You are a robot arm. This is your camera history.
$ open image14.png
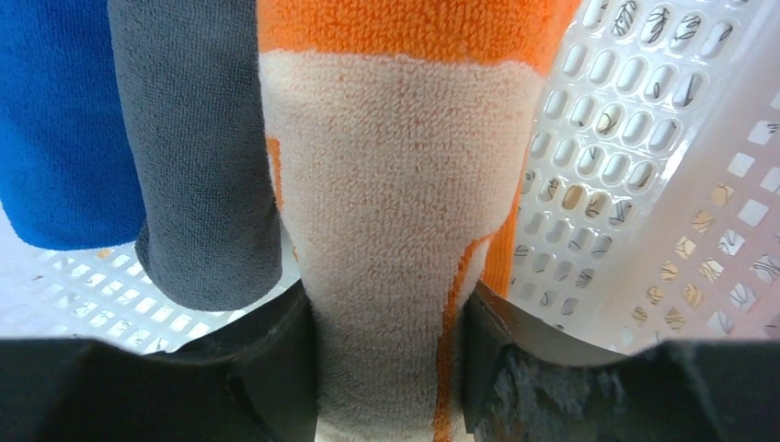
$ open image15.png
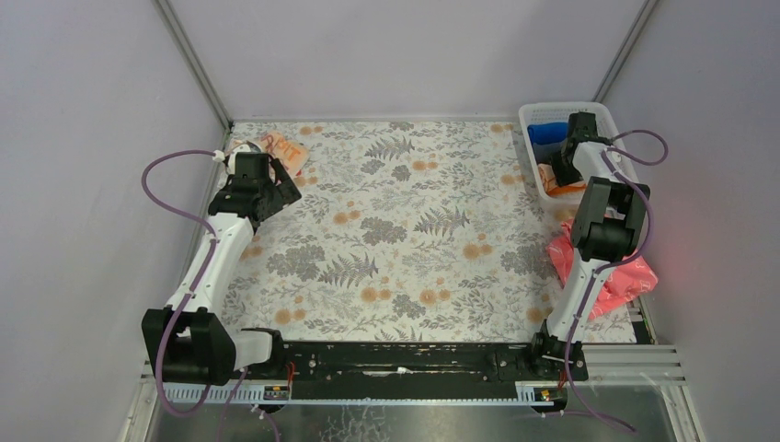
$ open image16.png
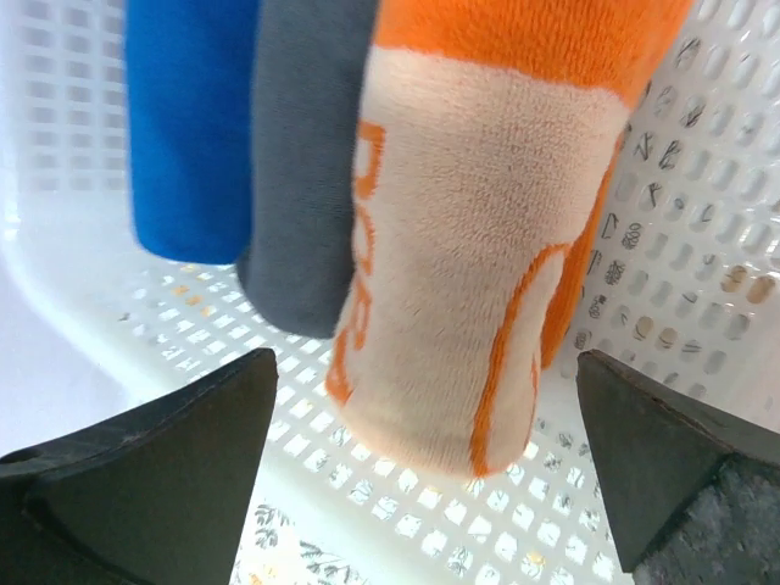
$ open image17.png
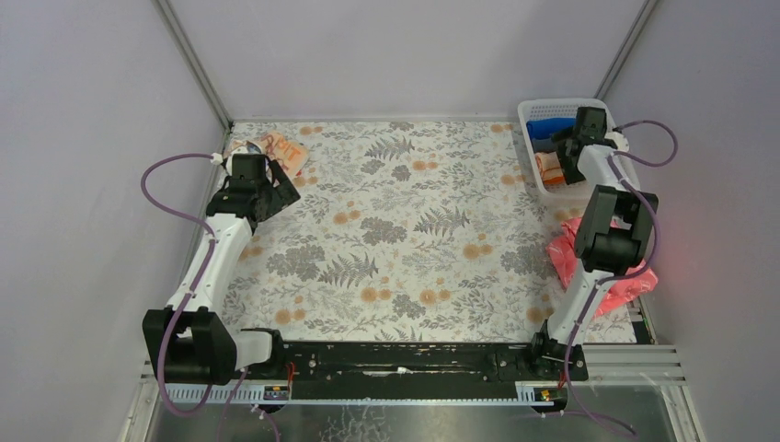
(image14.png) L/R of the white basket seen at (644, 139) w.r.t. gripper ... Right.
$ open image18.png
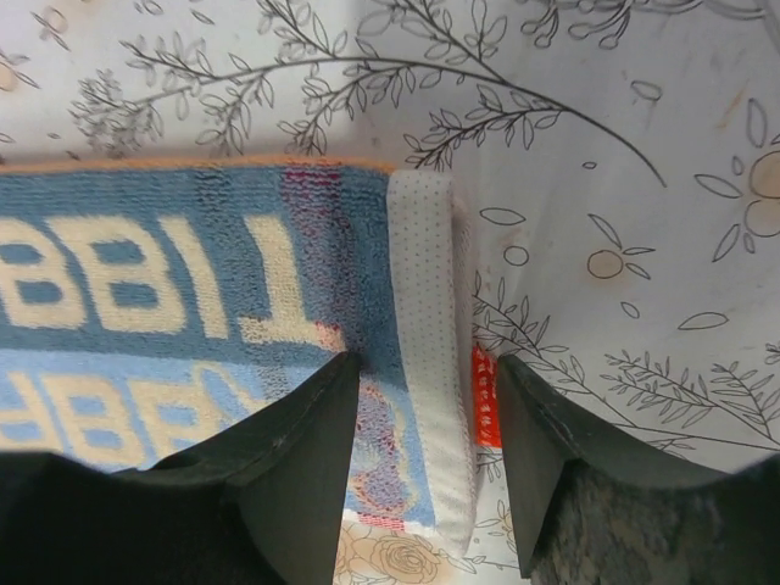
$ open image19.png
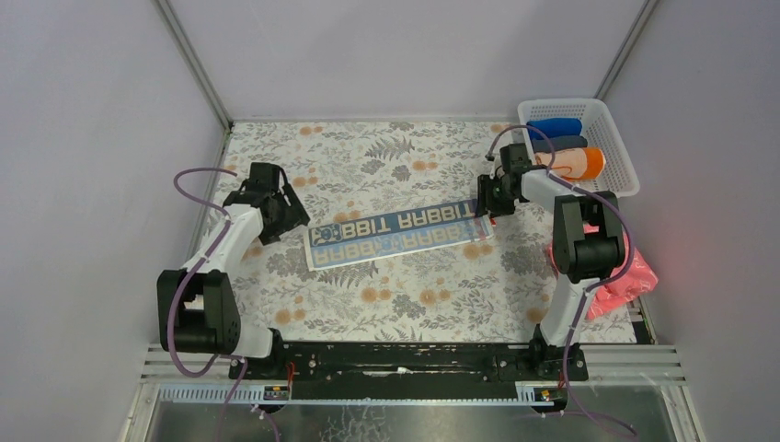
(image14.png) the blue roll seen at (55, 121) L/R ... Left.
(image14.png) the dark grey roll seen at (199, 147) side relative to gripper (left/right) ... Left.
